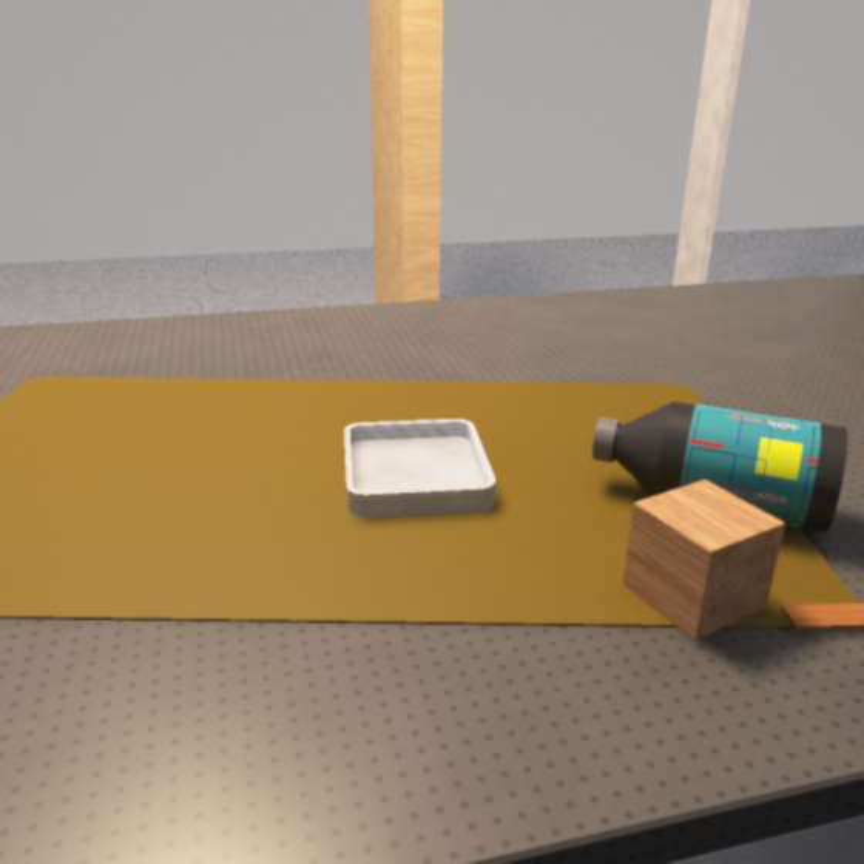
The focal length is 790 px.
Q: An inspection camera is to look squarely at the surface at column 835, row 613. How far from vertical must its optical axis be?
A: 0°.
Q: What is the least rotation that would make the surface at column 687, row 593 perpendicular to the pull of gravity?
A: 90°.
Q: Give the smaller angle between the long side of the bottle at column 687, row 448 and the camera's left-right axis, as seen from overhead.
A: 23°.
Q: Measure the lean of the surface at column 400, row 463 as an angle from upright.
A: 90°.
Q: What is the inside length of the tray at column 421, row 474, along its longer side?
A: 11 centimeters.
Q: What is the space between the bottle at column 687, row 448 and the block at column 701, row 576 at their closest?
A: 4 centimeters.
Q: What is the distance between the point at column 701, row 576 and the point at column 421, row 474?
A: 23 centimeters.
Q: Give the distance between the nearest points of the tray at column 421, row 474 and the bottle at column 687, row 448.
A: 7 centimeters.
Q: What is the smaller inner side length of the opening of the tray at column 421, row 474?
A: 9 centimeters.
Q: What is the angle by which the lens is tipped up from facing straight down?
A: 65°.
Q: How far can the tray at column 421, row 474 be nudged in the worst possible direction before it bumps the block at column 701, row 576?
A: 11 centimeters.
